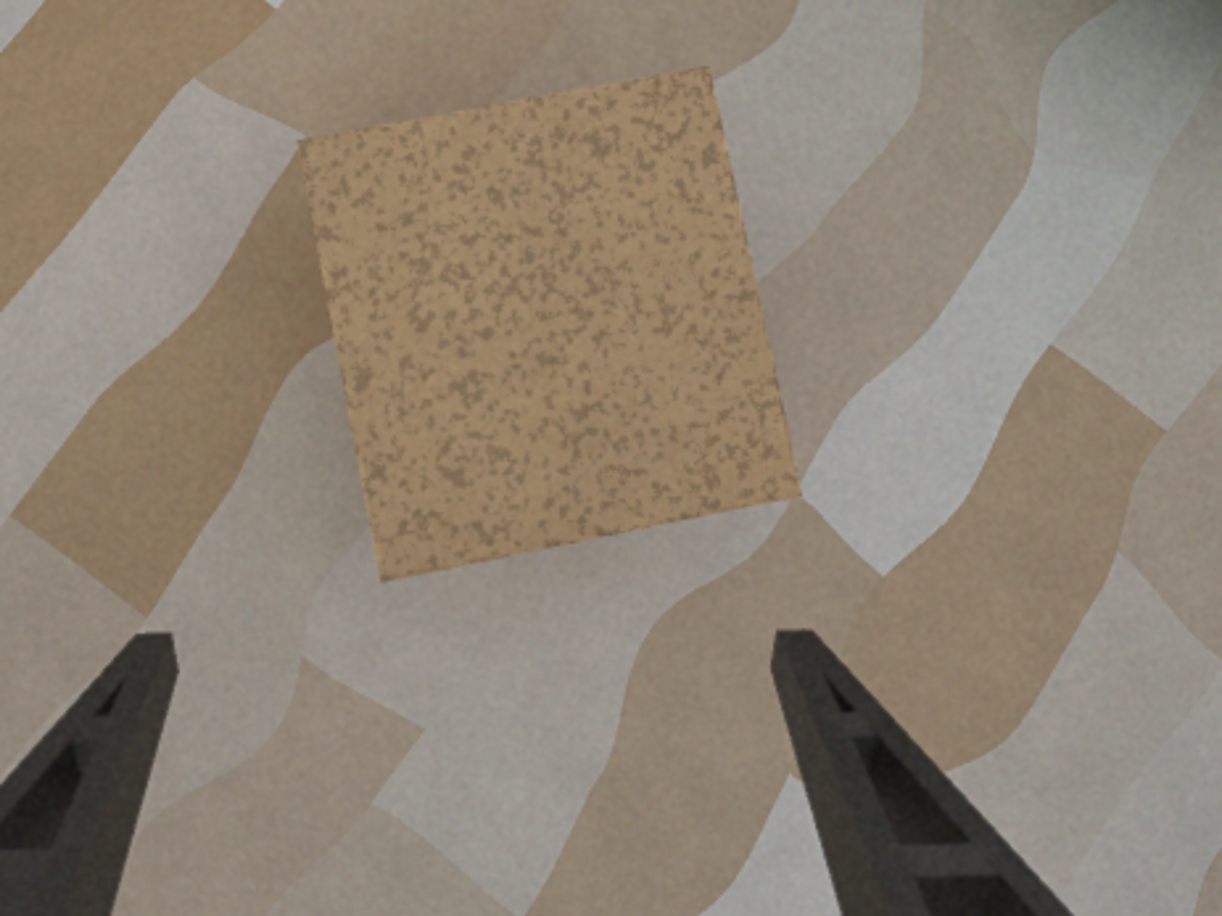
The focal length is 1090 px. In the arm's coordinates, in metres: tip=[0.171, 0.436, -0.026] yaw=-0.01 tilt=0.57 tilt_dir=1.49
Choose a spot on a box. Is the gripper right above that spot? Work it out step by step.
Box: at (547, 323)
Where the gripper would land: (460, 580)
Offset right in the picture ≈ 0.013 m
Offset up in the picture ≈ 0.043 m
Picture right, in the arm's axes = (cos(yaw), sin(yaw)) = (cos(-0.01), sin(-0.01)) = (1.000, -0.010)
Picture up, in the arm's axes = (-sin(yaw), cos(yaw)) = (0.010, 1.000)
Move = offset right * picture right + offset up * picture up = 0.013 * (1.000, -0.010) + 0.043 * (0.010, 1.000) = (0.013, 0.043) m
Target = tip + move = (0.171, 0.436) + (0.013, 0.043) = (0.184, 0.479) m
Length of the move = sqrt(0.013^2 + 0.043^2) = 0.045 m
Lined up (within 0.02 m)? 0.045 >= 0.02, so no
